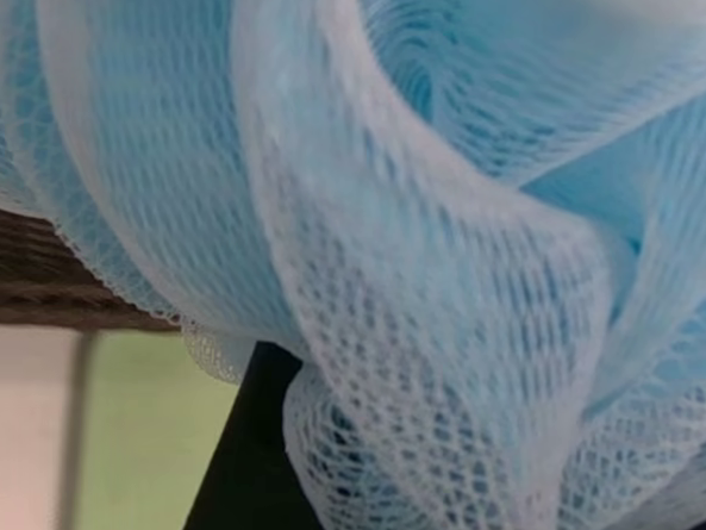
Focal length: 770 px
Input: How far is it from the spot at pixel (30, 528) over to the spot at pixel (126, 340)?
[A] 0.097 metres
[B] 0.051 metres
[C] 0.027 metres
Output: [A]
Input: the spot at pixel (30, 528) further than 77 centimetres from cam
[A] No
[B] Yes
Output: [A]
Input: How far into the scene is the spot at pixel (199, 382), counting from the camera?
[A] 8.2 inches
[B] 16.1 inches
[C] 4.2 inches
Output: [B]
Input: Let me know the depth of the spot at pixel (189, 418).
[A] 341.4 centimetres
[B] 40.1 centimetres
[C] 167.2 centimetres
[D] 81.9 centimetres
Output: [B]
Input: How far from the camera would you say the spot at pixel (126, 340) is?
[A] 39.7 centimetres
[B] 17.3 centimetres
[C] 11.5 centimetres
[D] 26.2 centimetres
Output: [A]
